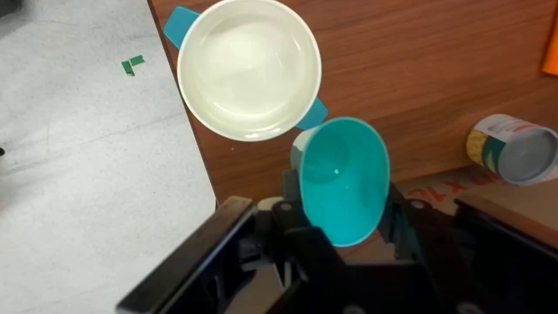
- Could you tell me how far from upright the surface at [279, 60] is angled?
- 81°
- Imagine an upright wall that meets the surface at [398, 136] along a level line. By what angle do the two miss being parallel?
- 90°
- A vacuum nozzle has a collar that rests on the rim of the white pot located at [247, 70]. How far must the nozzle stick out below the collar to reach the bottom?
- 0.06 m
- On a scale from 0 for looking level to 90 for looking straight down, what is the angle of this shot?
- 67°
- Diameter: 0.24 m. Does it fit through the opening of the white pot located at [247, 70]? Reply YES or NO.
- NO
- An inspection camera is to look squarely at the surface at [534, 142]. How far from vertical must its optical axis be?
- 2°
